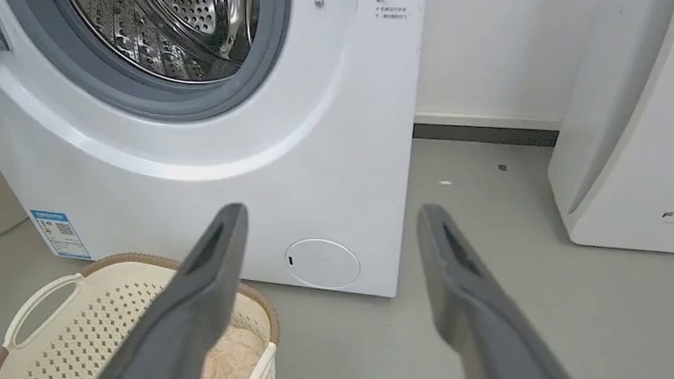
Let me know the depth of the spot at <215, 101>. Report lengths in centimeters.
I'd estimate 51.2 cm.

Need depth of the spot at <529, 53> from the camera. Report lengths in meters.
Roughly 0.885 m.

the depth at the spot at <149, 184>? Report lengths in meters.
Looks like 0.593 m.

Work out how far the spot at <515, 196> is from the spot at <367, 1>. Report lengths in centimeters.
About 62.4 cm.

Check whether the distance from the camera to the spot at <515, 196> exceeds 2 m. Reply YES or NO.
NO.

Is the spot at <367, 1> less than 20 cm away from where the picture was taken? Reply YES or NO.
NO.

